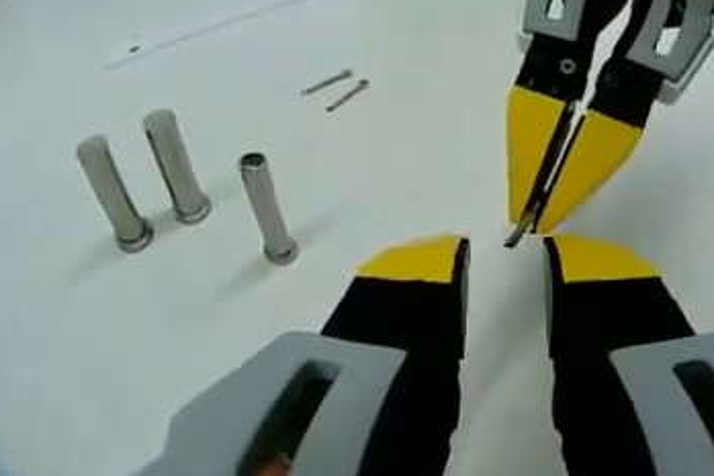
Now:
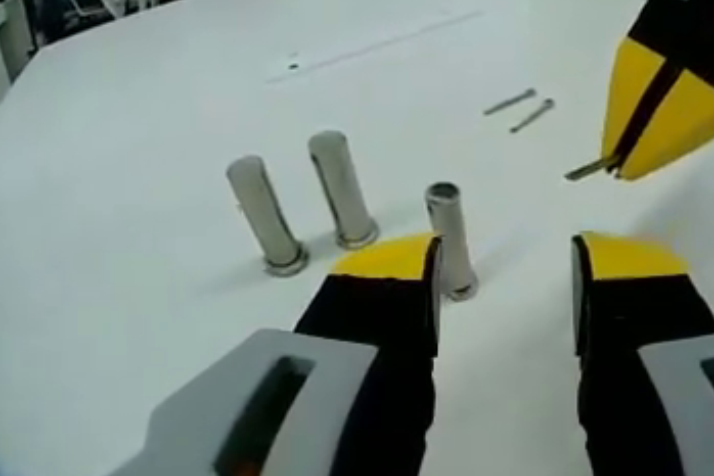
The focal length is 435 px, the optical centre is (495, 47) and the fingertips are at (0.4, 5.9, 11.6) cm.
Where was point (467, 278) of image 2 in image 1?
[287, 243]
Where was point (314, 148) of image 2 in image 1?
[148, 125]
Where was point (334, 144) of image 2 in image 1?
[166, 121]
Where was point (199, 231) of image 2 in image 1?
[58, 214]
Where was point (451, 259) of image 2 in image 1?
[267, 224]
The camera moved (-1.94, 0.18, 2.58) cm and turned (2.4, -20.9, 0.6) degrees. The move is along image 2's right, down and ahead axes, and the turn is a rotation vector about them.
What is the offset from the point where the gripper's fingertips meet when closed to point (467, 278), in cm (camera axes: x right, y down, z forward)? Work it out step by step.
Match in image 1: (287, 243)
Lens distortion: too large to triangulate
Estimated depth ≈ 17.8 cm
Right of the camera ≈ -1.3 cm
Down from the camera ≈ 10.6 cm
Offset = (right, down, depth) - fingertips = (-1.3, 10.6, 17.8) - (0.4, 5.9, 11.6) = (-1.7, 4.7, 6.2) cm
Would the fingertips close on that exact spot? no
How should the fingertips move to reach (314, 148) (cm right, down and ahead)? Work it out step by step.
Match in image 1: (148, 125)
Lens distortion: too large to triangulate
Estimated depth ≈ 18.8 cm
Right of the camera ≈ -8.6 cm
Down from the camera ≈ 4.8 cm
Offset = (right, down, depth) - fingertips = (-8.6, 4.8, 18.8) - (0.4, 5.9, 11.6) = (-9.0, -1.1, 7.2) cm
Would the fingertips close on that exact spot? no
